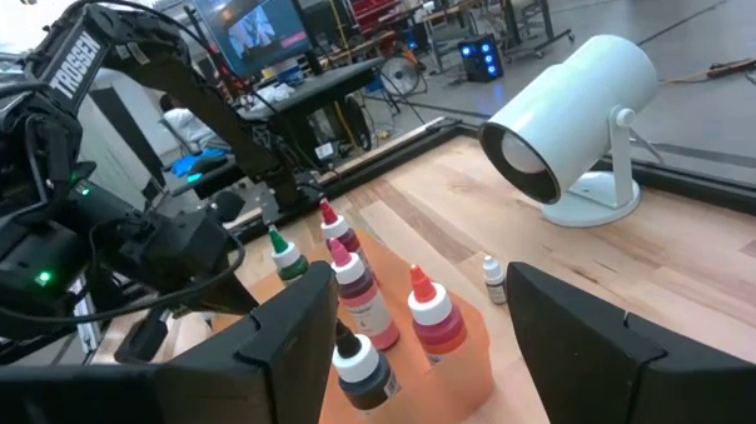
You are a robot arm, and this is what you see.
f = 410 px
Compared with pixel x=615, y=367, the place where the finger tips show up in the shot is higher.
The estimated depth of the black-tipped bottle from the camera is 0.25 meters.
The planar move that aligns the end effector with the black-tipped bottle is 0.02 meters to the left and 0.13 meters down.
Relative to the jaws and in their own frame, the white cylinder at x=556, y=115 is 0.15 meters to the right, 0.00 meters up and 0.28 meters forward.
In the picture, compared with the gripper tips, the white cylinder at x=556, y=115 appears higher.
